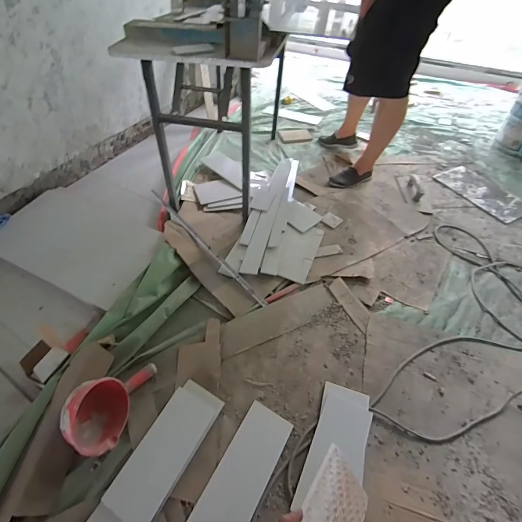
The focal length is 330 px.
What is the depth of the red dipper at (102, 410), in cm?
89.5
